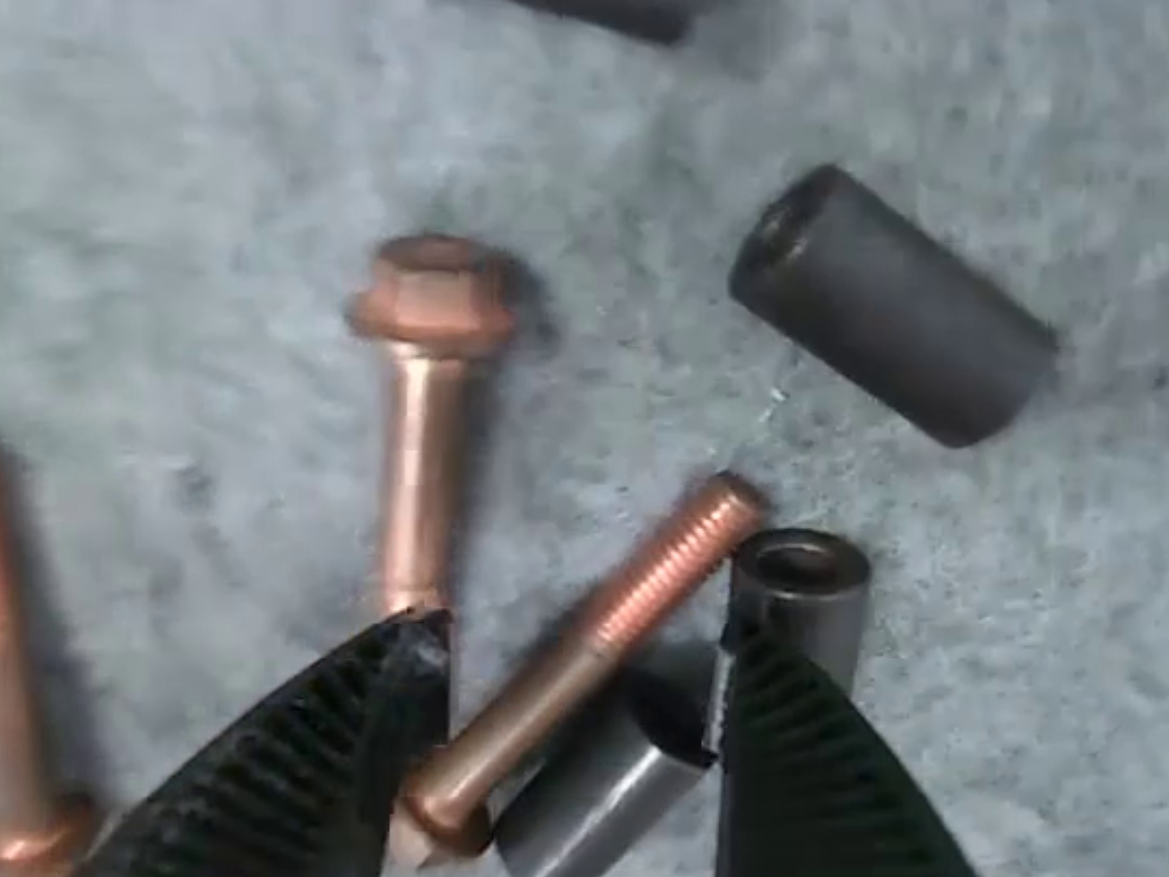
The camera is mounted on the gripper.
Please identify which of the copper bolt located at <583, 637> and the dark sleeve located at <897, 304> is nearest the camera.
dark sleeve

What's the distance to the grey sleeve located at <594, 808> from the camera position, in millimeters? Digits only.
144

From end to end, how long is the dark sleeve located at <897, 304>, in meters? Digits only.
0.037

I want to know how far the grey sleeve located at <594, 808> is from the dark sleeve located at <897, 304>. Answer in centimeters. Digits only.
8.1

